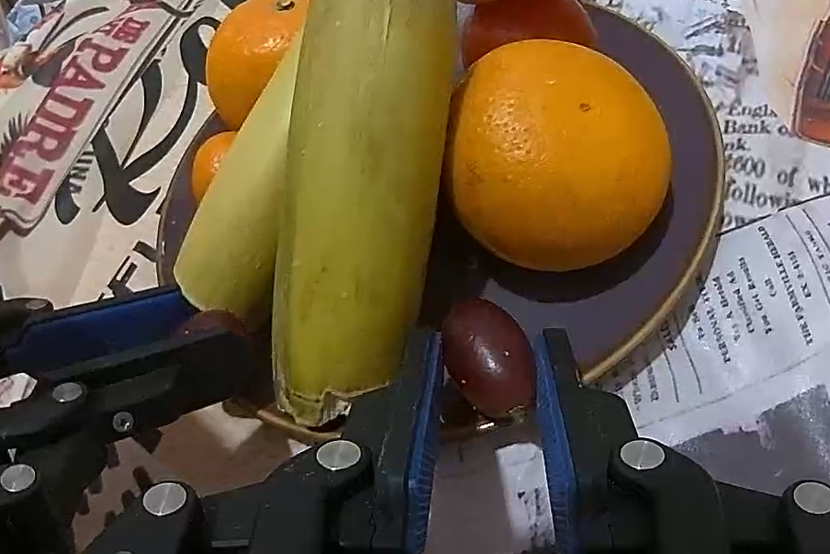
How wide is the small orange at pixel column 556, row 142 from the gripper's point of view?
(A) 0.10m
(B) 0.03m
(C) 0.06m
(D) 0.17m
(C) 0.06m
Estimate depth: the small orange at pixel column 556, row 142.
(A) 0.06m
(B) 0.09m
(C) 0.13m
(C) 0.13m
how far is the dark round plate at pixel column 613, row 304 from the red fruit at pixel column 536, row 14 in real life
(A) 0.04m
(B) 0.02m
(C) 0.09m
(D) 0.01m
(C) 0.09m
